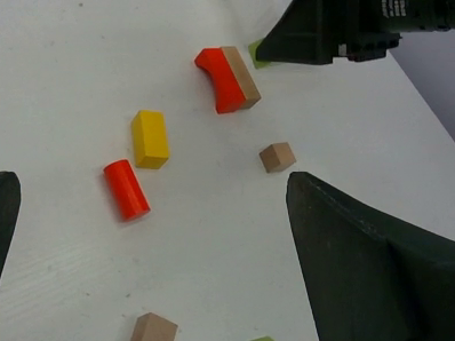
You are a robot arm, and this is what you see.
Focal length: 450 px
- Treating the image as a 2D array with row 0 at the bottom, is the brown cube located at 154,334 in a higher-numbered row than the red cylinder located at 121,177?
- no
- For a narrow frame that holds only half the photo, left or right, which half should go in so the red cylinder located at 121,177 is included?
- left
